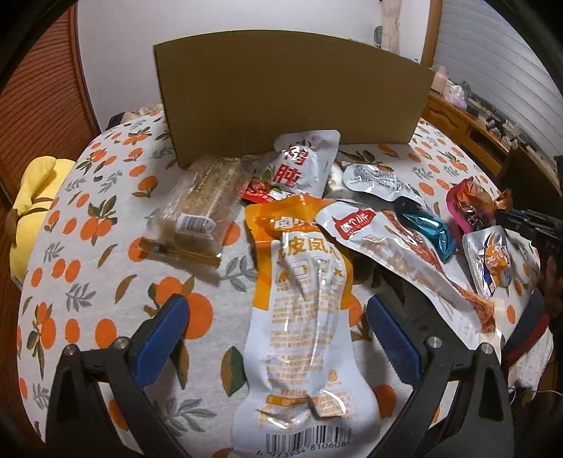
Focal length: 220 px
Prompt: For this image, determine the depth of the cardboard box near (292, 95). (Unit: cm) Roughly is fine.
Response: 16 cm.

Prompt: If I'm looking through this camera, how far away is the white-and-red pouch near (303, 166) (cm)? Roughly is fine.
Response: 16 cm.

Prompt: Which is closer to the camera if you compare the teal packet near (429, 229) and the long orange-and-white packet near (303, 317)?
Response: The long orange-and-white packet.

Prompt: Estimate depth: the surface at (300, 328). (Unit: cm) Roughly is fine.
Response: 9 cm.

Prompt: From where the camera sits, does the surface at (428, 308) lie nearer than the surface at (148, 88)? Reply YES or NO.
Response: YES.

